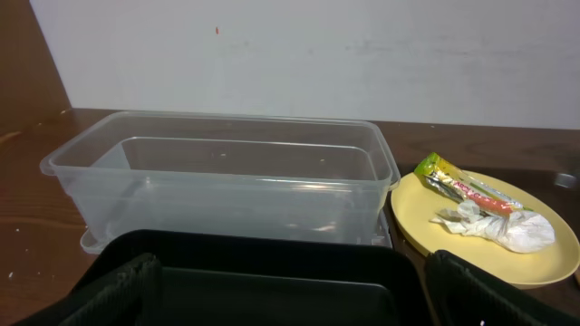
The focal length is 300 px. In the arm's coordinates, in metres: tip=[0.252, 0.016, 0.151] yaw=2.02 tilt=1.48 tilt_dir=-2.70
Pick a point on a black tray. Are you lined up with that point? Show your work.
Black tray: at (272, 281)
Spot straight below the gripper: below the picture
Offset right in the picture ≈ -0.013 m
Offset up in the picture ≈ 0.114 m
Picture right, in the arm's axes = (cos(yaw), sin(yaw)) = (cos(2.02), sin(2.02)) = (-0.434, 0.901)
Picture up, in the arm's axes = (-sin(yaw), cos(yaw)) = (-0.901, -0.434)
Move = offset right × picture right + offset up × picture up = -0.013 × (-0.434, 0.901) + 0.114 × (-0.901, -0.434) = (-0.097, -0.061) m
Target = tip + move = (0.252, 0.016) + (-0.097, -0.061) = (0.155, -0.045) m
Distance to move = √((-0.097)² + (-0.061)²) = 0.115 m
Lined up (within 0.02 m)? 0.115 ≥ 0.02, so no
